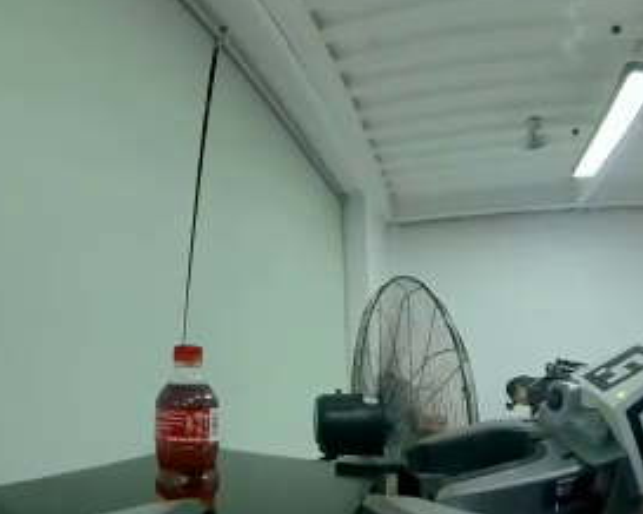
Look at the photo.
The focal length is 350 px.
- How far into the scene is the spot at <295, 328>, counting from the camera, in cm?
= 186.5
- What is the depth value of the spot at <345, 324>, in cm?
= 272.8
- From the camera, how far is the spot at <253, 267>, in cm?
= 152.7
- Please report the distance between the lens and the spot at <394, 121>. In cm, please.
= 258.8
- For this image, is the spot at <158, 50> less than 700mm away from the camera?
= no
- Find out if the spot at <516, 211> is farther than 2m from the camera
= yes
